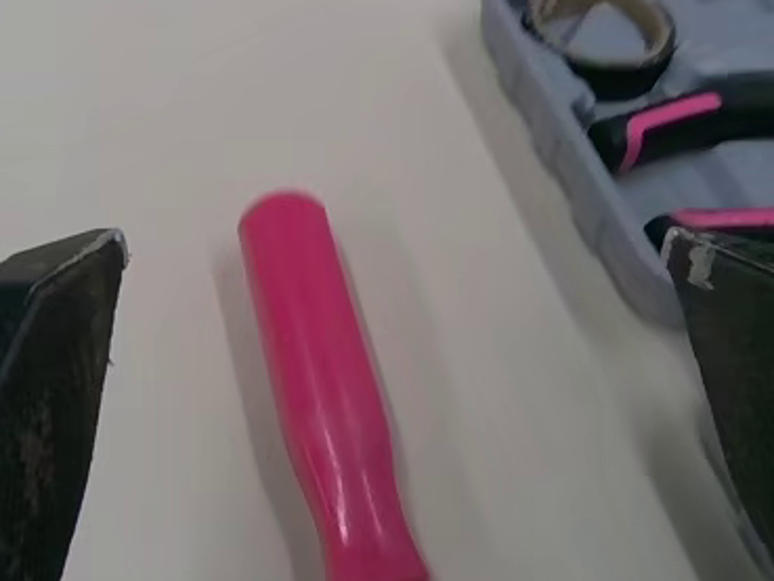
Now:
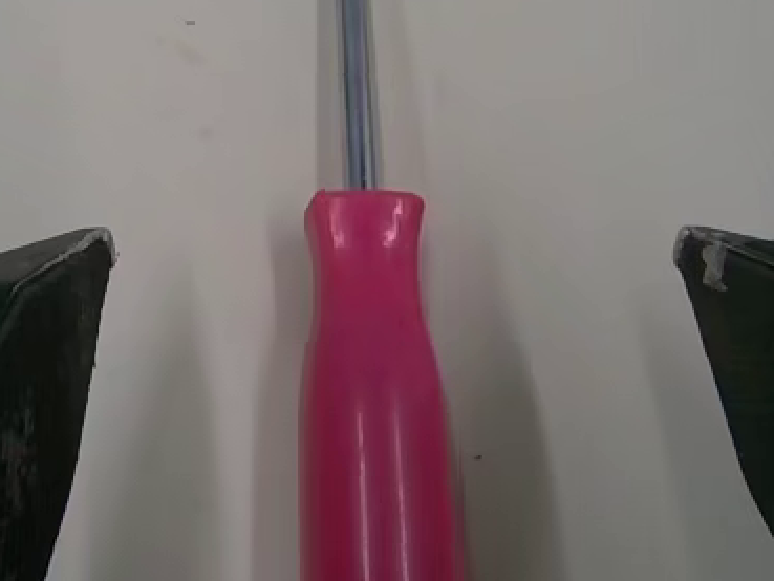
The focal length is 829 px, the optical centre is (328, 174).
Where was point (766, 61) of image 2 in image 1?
[506, 267]
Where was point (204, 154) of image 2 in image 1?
hidden
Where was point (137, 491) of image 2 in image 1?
out of view
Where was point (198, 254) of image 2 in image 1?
hidden
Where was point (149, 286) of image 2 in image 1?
hidden
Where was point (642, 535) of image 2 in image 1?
out of view
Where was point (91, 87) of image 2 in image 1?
out of view
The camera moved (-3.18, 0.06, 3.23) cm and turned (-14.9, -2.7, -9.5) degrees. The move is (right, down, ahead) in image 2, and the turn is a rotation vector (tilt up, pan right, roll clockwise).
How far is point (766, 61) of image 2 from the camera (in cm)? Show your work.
Same point in image 1: (506, 267)
Lens distortion: small
Without the rotation = (506, 267) rotated by (14.9, 2.7, 9.5) degrees = (547, 83)
Parallax in x = 547 - 766 = -219 px
Pixels from centre = 547 - 328 = 219 px
Depth = (focal length · move right - pixels from centre · move ahead) / parallax = (829 · (-3.18) - 219 · 3.23) / (-219) = (-2636.22 - 707.37) / (-219) = -3343.59 / (-219) = 15.3 cm
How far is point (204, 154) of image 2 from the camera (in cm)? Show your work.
Same point in image 1: hidden, so can't triangulate
Depth by eye ≈ 13.9 cm
